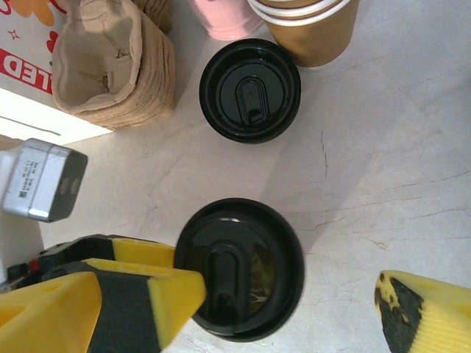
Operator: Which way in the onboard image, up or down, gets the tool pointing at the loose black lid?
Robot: Up
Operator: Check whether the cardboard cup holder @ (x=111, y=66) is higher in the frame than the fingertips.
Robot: Yes
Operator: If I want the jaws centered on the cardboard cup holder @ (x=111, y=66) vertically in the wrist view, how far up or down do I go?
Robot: Up by 4.3 cm
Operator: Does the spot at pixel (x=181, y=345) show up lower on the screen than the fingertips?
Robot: Yes
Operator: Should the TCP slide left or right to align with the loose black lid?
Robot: Right
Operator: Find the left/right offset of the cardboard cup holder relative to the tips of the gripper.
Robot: Left by 13.1 cm
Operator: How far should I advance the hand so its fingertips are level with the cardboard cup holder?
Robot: 25.8 cm
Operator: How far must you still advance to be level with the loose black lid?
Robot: 21.0 cm
